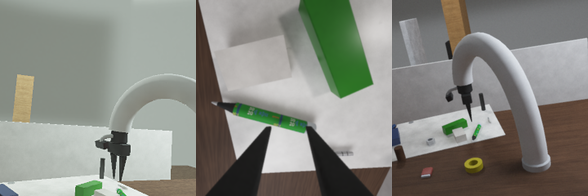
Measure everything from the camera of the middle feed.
(1) Could you estimate how far the point at column 302, row 175 is from the camera?
Solution: 8.4 inches.
(2) Could you estimate how far the marker seen at column 266, row 117 is from the camera?
Solution: 6.2 inches.
(3) Could you estimate how far the point at column 279, row 137 is from the camera?
Solution: 7.4 inches.
(4) Could you estimate how far the block seen at column 254, row 63 is from the camera?
Solution: 4.9 inches.
(5) Could you estimate how far the point at column 264, row 77 is from the camera?
Solution: 5.1 inches.
